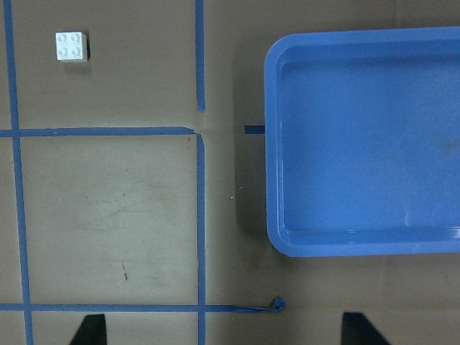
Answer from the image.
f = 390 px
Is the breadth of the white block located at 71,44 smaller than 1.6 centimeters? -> No
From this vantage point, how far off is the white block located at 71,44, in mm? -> Estimated at 470 millimeters.
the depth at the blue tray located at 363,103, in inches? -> About 18.9 inches from the camera.
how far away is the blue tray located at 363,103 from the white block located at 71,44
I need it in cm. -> Roughly 36.7 centimeters.
